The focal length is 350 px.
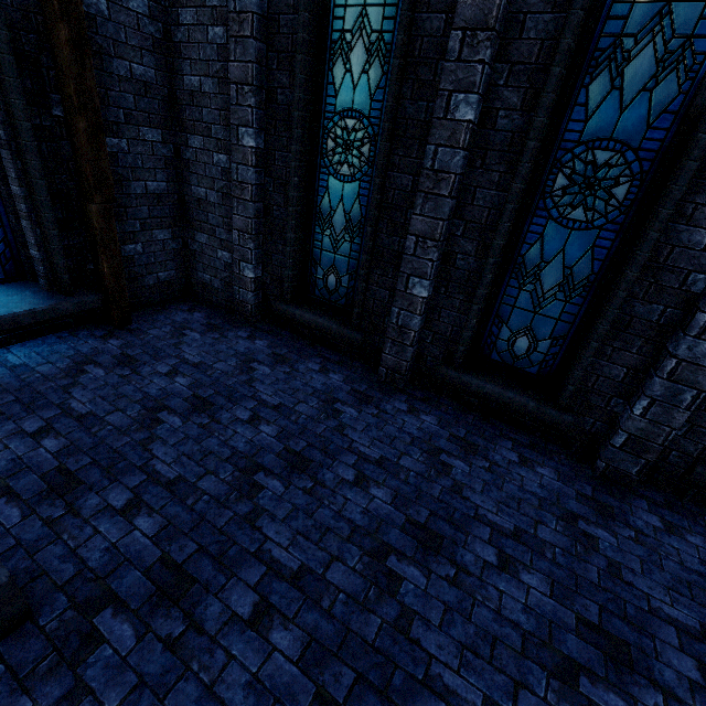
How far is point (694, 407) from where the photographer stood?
3584mm

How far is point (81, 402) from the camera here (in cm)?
412

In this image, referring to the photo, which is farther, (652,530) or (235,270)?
(235,270)

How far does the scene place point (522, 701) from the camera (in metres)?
2.34

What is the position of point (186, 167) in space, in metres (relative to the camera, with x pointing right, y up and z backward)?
(-2.77, 3.11, -5.90)

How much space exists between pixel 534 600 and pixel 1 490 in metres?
4.63

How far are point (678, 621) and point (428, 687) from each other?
90.3 inches

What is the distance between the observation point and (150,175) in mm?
5641

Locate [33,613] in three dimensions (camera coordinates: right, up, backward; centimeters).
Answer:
(-214, -175, -236)

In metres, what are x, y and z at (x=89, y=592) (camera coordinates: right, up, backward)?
(-1.87, -1.71, -2.51)

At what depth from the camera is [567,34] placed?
10.4ft

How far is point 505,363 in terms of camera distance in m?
4.88

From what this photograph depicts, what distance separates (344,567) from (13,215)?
5.90m

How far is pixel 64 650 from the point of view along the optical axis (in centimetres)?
223

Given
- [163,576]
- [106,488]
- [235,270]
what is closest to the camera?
[163,576]

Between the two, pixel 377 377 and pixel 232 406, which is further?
pixel 377 377

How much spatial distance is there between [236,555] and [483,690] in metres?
1.99

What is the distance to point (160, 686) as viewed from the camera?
2146 millimetres

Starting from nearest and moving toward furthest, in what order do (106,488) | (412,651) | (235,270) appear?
(412,651) < (106,488) < (235,270)

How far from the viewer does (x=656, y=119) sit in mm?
3328

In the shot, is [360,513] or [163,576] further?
[360,513]

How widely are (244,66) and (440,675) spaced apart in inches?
264

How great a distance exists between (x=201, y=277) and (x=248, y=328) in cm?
150
